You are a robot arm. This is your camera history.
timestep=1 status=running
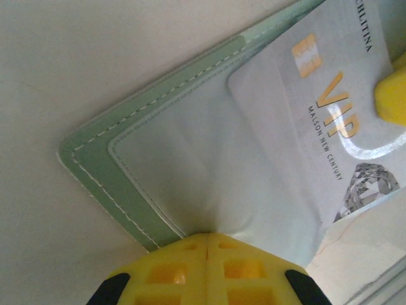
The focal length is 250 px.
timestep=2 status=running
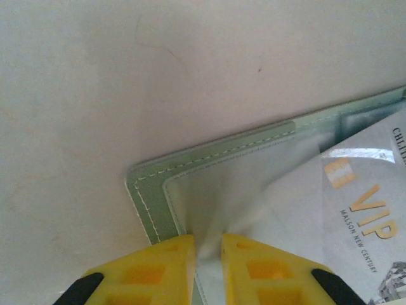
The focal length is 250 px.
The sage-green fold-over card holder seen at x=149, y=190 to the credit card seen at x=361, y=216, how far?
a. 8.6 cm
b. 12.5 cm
a. 8.6 cm
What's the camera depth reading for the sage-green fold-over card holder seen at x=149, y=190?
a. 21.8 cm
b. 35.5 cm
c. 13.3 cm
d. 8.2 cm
d. 8.2 cm
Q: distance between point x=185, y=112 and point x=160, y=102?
0.8 cm
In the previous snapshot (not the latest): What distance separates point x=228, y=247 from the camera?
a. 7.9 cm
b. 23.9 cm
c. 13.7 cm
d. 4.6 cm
a. 7.9 cm
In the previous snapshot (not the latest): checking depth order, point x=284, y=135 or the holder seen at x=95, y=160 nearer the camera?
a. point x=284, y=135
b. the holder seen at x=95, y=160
b. the holder seen at x=95, y=160
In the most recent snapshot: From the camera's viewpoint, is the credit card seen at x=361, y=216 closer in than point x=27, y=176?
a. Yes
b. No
b. No
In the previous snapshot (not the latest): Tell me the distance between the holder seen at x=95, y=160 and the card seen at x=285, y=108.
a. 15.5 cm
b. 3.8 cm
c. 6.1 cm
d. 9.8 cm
c. 6.1 cm
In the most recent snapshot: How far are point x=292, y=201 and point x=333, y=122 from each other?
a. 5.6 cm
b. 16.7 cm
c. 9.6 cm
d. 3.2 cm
d. 3.2 cm
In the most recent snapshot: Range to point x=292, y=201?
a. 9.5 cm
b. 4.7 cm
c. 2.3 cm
a. 9.5 cm
